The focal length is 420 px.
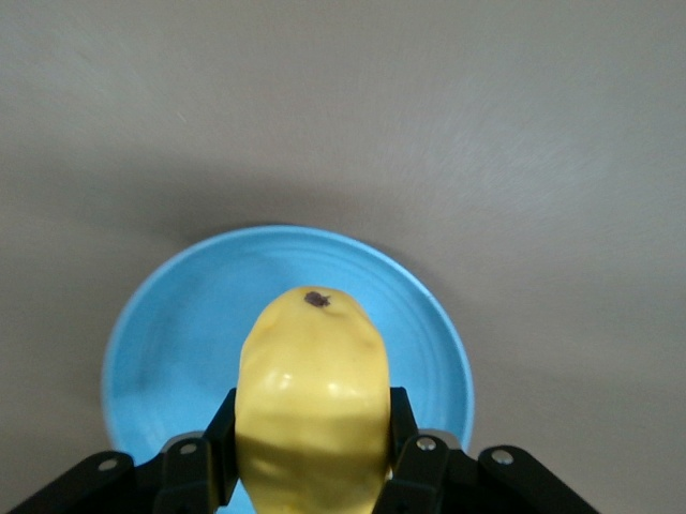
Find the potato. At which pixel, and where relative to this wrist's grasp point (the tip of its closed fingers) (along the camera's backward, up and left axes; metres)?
(311, 386), offset (0.045, 0.023, -0.001)

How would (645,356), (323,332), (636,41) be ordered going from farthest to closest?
(645,356), (636,41), (323,332)

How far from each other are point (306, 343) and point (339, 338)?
0.034 feet

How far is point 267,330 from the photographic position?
13.1 centimetres

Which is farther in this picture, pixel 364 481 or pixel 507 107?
pixel 507 107

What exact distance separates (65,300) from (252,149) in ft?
0.46

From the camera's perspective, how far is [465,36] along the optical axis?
205 mm

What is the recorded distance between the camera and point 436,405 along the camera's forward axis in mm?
225

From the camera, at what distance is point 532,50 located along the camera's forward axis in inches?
8.08

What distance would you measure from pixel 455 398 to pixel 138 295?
0.17 meters

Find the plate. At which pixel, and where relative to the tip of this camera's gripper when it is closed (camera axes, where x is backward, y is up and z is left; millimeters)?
(182, 321), offset (-61, 25, 78)

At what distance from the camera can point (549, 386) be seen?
0.774 feet

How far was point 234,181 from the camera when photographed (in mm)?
221

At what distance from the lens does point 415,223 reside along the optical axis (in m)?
0.22

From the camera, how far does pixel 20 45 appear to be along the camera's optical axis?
0.21m

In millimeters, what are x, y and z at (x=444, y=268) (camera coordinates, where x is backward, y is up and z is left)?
(-226, -5, -54)

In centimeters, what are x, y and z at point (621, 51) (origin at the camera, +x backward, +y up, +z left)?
(-20.4, 10.3, -13.7)

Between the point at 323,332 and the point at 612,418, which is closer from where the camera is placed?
the point at 323,332

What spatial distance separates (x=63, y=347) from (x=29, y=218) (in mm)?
76
